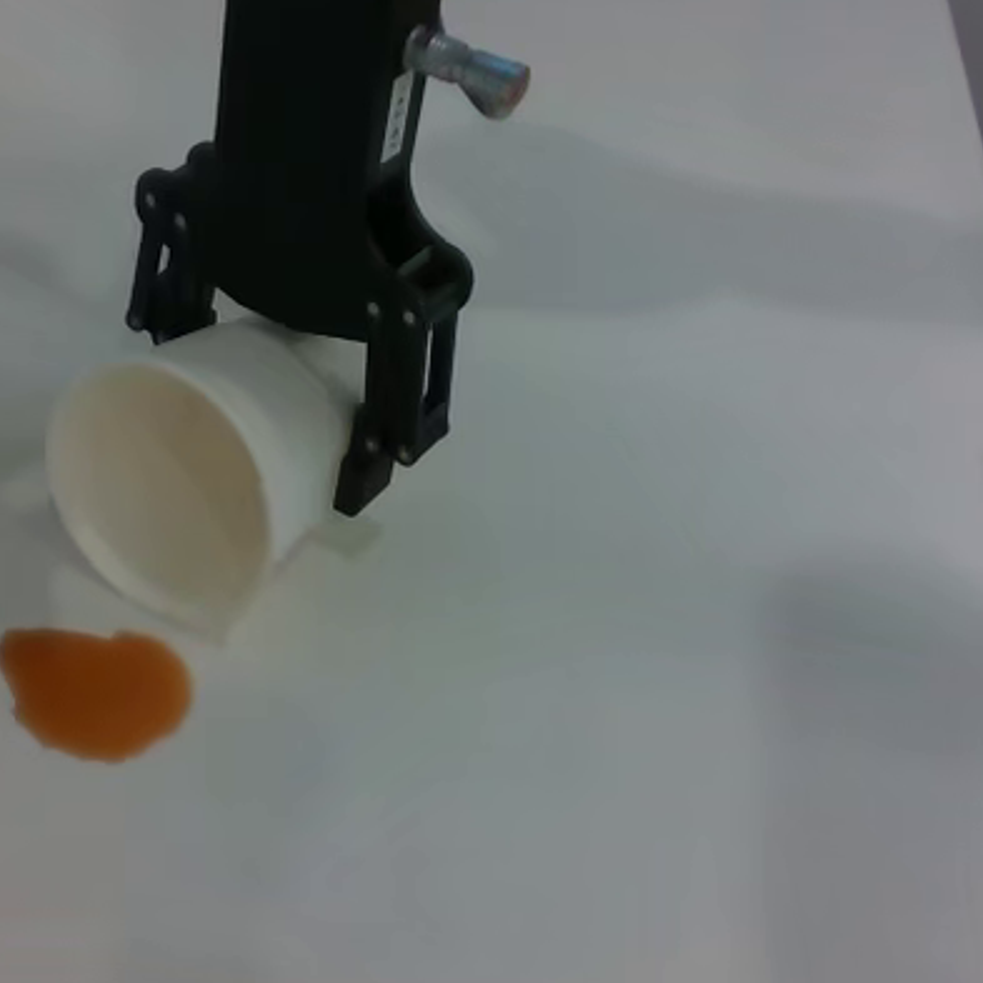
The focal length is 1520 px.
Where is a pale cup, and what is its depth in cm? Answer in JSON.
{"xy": [158, 486], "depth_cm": 41.0}
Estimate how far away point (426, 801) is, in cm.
36.9
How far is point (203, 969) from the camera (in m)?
0.329
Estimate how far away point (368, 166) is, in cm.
35.5
